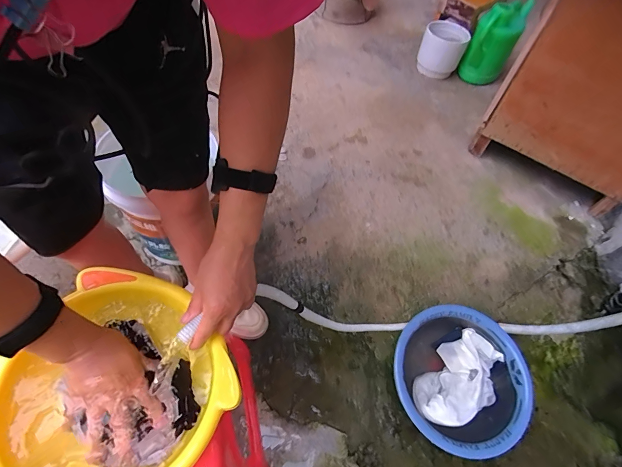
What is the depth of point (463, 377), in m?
0.906
